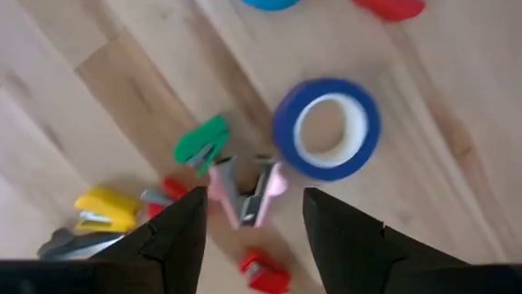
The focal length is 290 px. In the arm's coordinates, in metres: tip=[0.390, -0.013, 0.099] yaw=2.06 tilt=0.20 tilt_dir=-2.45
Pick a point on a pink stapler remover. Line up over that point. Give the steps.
Pink stapler remover: pixel (228, 194)
Where the gripper would land: (255, 162)
Offset right in the picture: about -0.018 m
Offset up in the picture: about -0.019 m
Picture right, in the arm's axes = (cos(yaw), sin(yaw)) = (cos(2.06), sin(2.06)) = (-0.470, 0.883)
Picture up, in the arm's axes = (-sin(yaw), cos(yaw)) = (-0.883, -0.470)
Move = offset right * picture right + offset up * picture up = -0.018 * (-0.470, 0.883) + (-0.019) * (-0.883, -0.470) = (0.025, -0.007) m
New position = tip + move = (0.390, -0.013) + (0.025, -0.007) = (0.415, -0.020) m
Distance to move = sqrt(0.025^2 + (-0.007)^2) = 0.026 m
Lined up to begin with (within 0.02 m)? 0.026 >= 0.02, so no
